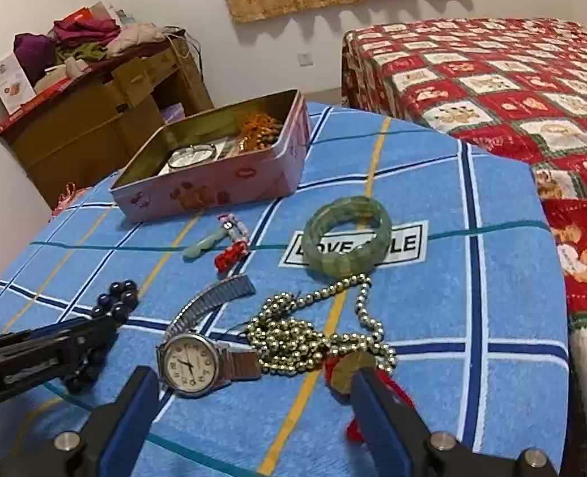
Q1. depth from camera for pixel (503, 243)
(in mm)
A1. 172 millimetres

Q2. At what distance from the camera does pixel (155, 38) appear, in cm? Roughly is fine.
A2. 138 centimetres

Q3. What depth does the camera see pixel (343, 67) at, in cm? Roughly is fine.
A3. 133 centimetres

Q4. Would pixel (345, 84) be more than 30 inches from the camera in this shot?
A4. yes

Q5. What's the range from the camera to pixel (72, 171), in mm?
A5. 1202 millimetres

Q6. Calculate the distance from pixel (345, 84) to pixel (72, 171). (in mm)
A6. 1192 millimetres

